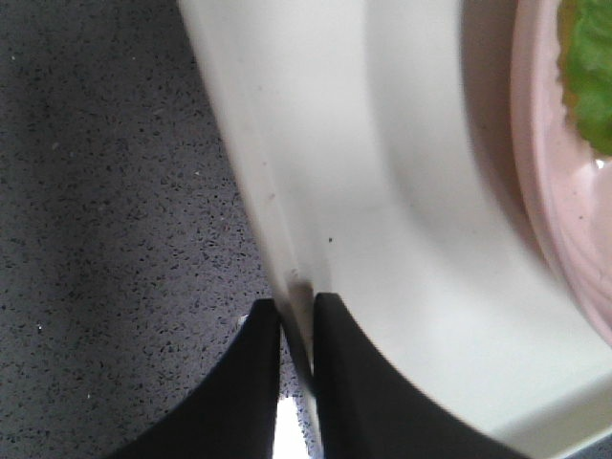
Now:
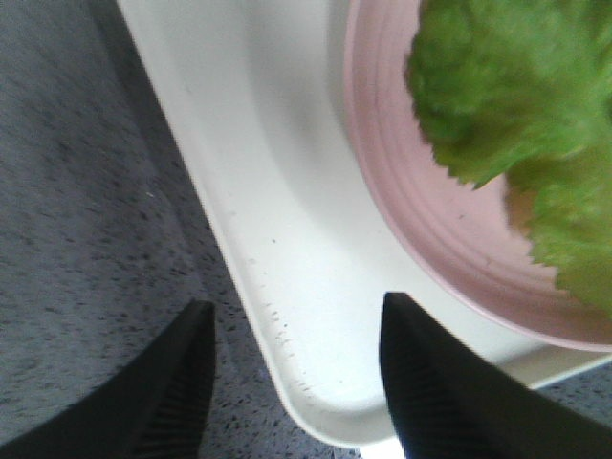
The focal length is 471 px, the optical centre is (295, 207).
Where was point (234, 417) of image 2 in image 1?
[169, 344]
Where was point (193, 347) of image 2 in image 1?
on the gripper
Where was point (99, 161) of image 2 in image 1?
[67, 122]
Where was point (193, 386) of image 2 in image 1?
on the gripper
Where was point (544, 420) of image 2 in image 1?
on the gripper
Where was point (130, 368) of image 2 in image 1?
on the gripper
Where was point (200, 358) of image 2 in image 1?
on the gripper
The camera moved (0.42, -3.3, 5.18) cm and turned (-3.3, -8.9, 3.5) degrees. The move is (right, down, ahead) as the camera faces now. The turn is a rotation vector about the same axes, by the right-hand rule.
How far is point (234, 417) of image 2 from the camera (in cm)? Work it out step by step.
Match in image 1: (169, 344)
Lens distortion: small
With the camera's turn undone = (169, 344) rotated by (3.3, 8.9, -3.5) degrees = (253, 317)
Parallax in y = 317 - 417 = -100 px
Pixels from centre = 317 - 207 = 110 px
Depth = (focal length * move down - pixels from centre * move ahead) / parallax = (471 * (-3.3) - 110 * 5.18) / (-100) = (-1554.3 - 569.8) / (-100) = -2124.1 / (-100) = 21.2 cm
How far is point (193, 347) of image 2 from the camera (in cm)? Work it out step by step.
Match in image 1: it moves with the camera, so can't triangulate
Depth by eye: about 9.8 cm
